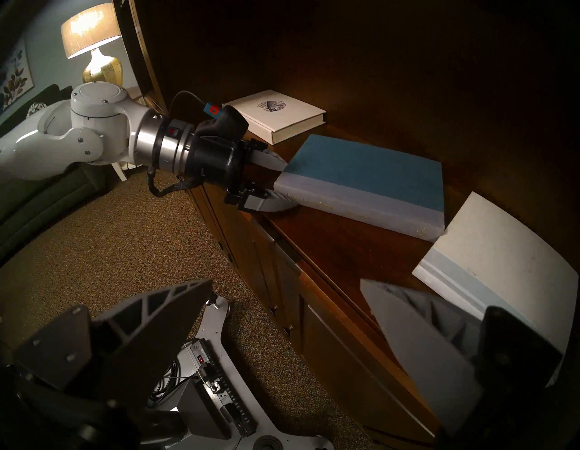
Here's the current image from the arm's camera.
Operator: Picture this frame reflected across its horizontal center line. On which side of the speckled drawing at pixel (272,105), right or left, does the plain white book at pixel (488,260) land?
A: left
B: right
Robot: B: right
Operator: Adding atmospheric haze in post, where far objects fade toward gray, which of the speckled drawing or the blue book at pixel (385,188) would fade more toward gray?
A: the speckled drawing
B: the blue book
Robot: A: the speckled drawing
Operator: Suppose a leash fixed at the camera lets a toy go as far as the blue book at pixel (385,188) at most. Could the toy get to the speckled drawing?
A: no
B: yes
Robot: A: no
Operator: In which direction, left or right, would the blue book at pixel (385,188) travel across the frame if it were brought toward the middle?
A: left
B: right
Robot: A: left
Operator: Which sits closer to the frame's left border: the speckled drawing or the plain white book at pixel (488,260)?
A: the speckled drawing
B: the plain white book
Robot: A: the speckled drawing
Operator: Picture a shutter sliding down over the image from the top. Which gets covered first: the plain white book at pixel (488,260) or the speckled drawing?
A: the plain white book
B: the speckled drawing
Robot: B: the speckled drawing
